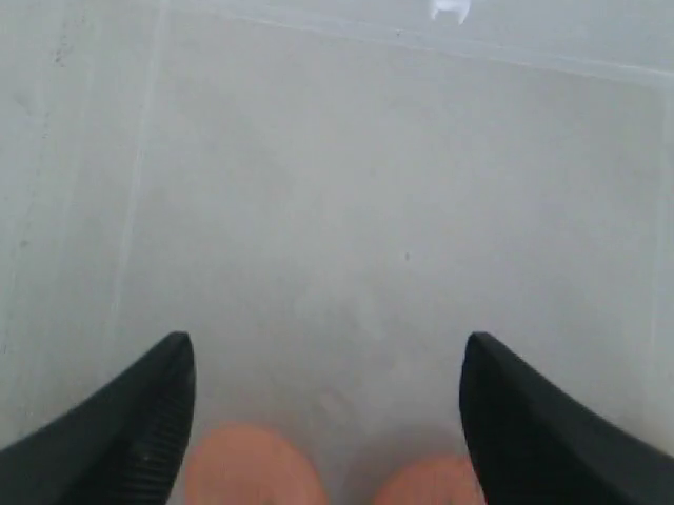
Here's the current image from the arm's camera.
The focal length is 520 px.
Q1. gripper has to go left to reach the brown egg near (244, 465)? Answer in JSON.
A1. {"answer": true}

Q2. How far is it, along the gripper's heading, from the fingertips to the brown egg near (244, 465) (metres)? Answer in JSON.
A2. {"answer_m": 0.030}

